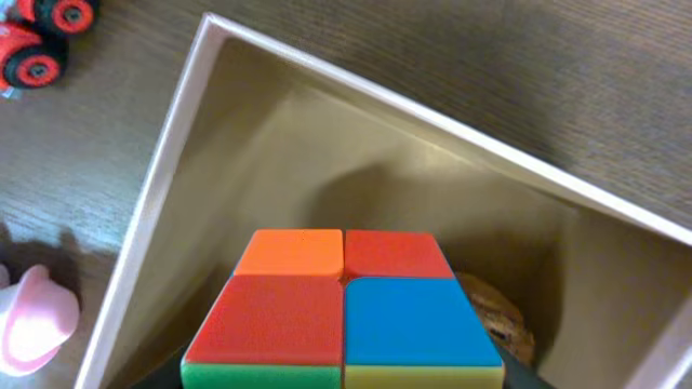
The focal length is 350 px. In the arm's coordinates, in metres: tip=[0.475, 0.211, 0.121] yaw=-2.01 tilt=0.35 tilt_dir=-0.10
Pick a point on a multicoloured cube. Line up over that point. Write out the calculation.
Multicoloured cube: pixel (345, 308)
Where the gripper would land: (368, 228)
Error right in the picture: about 0.004 m
Error up in the picture: about 0.015 m, ignoring height (the point only appears below the landing spot because of the viewpoint)
Picture right, in the arm's axes = (cos(yaw), sin(yaw)) = (cos(-2.01), sin(-2.01)) = (-0.425, -0.905)
Picture up, in the arm's axes = (-sin(yaw), cos(yaw)) = (0.905, -0.425)
Move = error right * picture right + error up * picture up = 0.004 * (-0.425, -0.905) + 0.015 * (0.905, -0.425) = (0.012, -0.010) m
Goal = tip + move = (0.475, 0.211) + (0.012, -0.010) = (0.487, 0.201) m
Length of the move = sqrt(0.012^2 + (-0.010)^2) = 0.016 m
Already lined up (within 0.02 m)? 0.016 < 0.02, so yes
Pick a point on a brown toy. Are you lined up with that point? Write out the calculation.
Brown toy: pixel (500, 318)
Where the gripper would land: (368, 228)
Error right in the picture: about 0.063 m
Error up in the picture: about -0.028 m
Picture right, in the arm's axes = (cos(yaw), sin(yaw)) = (cos(-2.01), sin(-2.01)) = (-0.425, -0.905)
Picture up, in the arm's axes = (-sin(yaw), cos(yaw)) = (0.905, -0.425)
Move = error right * picture right + error up * picture up = 0.063 * (-0.425, -0.905) + (-0.028) * (0.905, -0.425) = (-0.052, -0.045) m
Goal = tip + move = (0.475, 0.211) + (-0.052, -0.045) = (0.423, 0.166) m
Length of the move = sqrt((-0.052)^2 + (-0.045)^2) = 0.069 m
Lined up (within 0.02 m)? 0.069 >= 0.02, so no
